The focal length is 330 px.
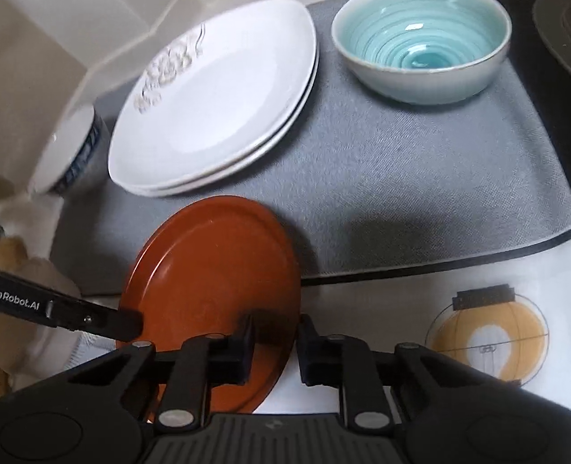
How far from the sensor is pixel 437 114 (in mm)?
185

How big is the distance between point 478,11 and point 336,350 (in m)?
0.230

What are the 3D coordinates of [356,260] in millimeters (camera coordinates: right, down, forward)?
(38, 15, 175)

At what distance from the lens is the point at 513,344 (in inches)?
4.82

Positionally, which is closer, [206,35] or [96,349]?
[96,349]

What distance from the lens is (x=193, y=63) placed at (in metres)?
0.316

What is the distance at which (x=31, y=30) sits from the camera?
305 mm

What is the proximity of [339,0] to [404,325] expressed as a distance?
1.001ft

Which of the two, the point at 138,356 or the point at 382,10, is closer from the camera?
the point at 138,356

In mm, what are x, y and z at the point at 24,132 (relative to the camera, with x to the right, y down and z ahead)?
(-346, -136, 330)

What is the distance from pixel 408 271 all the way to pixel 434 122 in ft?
0.315

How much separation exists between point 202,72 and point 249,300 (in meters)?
0.258

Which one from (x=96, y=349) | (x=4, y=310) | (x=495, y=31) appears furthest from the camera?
(x=96, y=349)

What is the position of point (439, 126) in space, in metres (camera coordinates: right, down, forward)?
(0.094, -0.065, 0.182)

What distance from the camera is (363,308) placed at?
16.3 centimetres

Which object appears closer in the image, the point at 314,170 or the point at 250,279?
the point at 250,279

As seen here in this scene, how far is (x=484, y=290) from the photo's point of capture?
0.139 metres

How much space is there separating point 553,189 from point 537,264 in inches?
1.78

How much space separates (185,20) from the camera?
0.400 meters

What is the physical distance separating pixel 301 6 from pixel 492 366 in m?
0.288

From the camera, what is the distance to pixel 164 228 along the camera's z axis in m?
0.203

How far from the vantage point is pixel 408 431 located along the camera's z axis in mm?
51

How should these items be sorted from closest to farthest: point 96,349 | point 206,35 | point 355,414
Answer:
point 355,414, point 96,349, point 206,35
